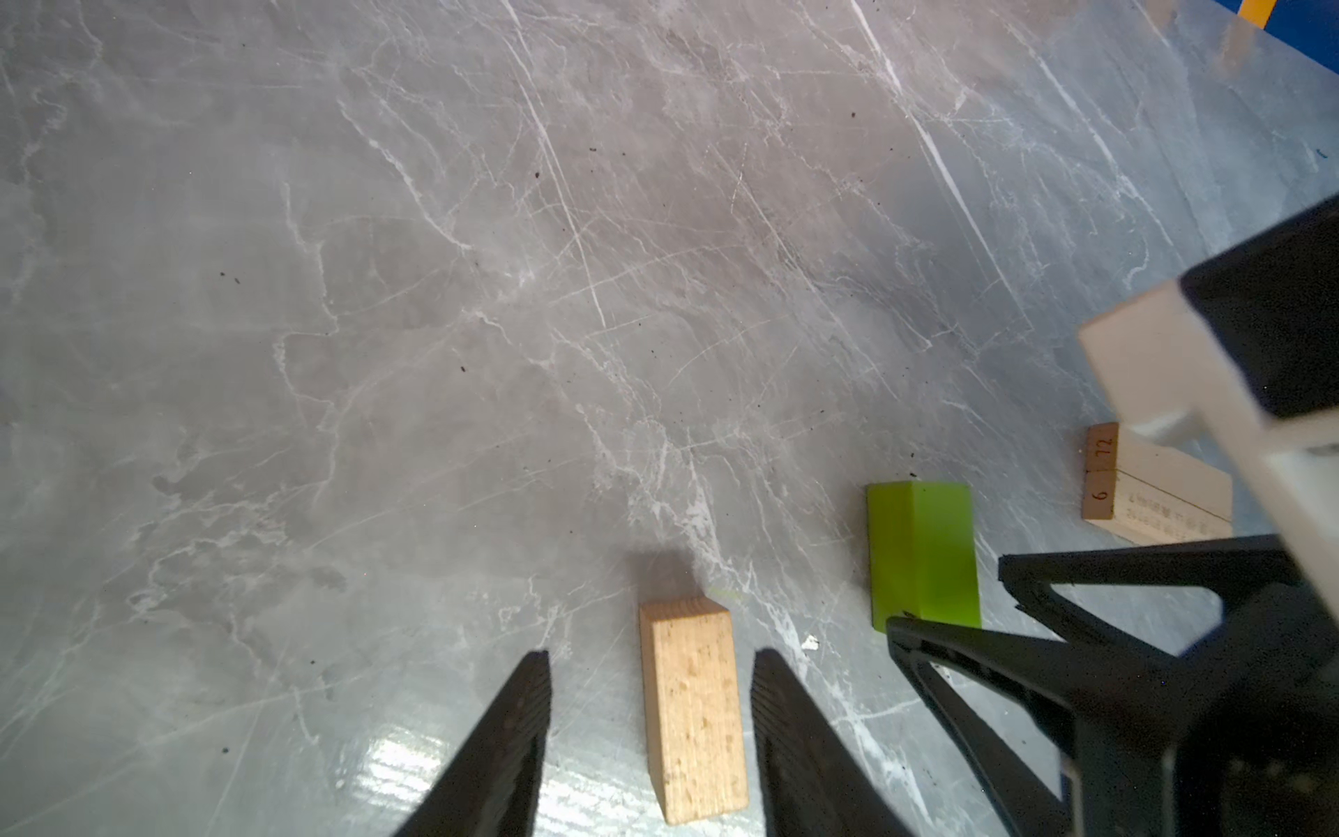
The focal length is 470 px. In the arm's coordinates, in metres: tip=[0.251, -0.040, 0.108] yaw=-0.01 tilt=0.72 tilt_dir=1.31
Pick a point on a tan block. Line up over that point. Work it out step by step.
Tan block: at (694, 725)
Where the gripper would land: (595, 605)
Gap right in the image ≈ 0.032 m
Gap up in the image ≈ -0.033 m
Image right, in the arm's axes = (cos(yaw), sin(yaw)) = (cos(-0.01), sin(-0.01)) = (1.000, -0.010)
Image up, in the arm's axes = (-sin(yaw), cos(yaw)) = (0.010, 1.000)
Move = gap right × image right + gap up × image up = 0.032 × (1.000, -0.010) + (-0.033) × (0.010, 1.000) = (0.032, -0.033) m
Target = tip + move = (0.251, -0.040) + (0.032, -0.033) = (0.283, -0.073) m
Length of the move = √(0.032² + (-0.033)²) = 0.046 m
Lined up already (within 0.02 m)? 0.046 ≥ 0.02, so no
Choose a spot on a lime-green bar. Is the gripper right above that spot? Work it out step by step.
Lime-green bar: at (923, 550)
Where the gripper would land: (595, 605)
Gap right in the image ≈ 0.128 m
Gap up in the image ≈ 0.019 m
Image right, in the arm's axes = (cos(yaw), sin(yaw)) = (cos(-0.01), sin(-0.01)) = (1.000, -0.010)
Image up, in the arm's axes = (-sin(yaw), cos(yaw)) = (0.010, 1.000)
Move = gap right × image right + gap up × image up = 0.128 × (1.000, -0.010) + 0.019 × (0.010, 1.000) = (0.128, 0.018) m
Target = tip + move = (0.251, -0.040) + (0.128, 0.018) = (0.379, -0.022) m
Length of the move = √(0.128² + 0.018²) = 0.129 m
Lined up (within 0.02 m)? 0.129 ≥ 0.02, so no
